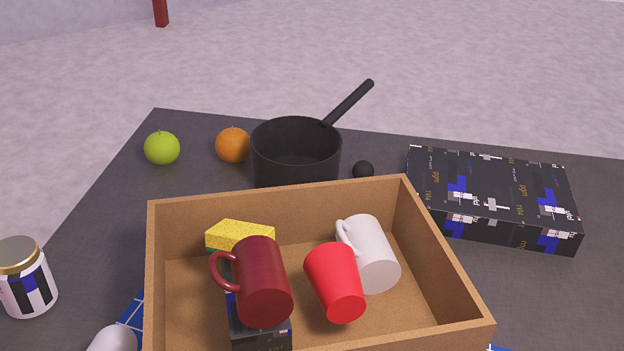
The mug at (x=256, y=281) and the box at (x=496, y=199) are 48.9 cm apart.
Pixel (x=395, y=260) sits 75.9 cm from the camera.
Relative to the jar at (x=25, y=278), the box at (x=496, y=199) is further back by 21.5 cm.
The depth of pixel (x=370, y=260) is 74.6 cm.
In this photo, of the mug at (x=256, y=281) and the ball at (x=363, y=169), the one closer to the camera is the mug.
Looking through the camera, pixel (x=533, y=169) is about 97.9 cm away.
The picture puts pixel (x=474, y=315) at a depth of 63.9 cm.
Pixel (x=90, y=221) appears at a camera distance of 89.6 cm.
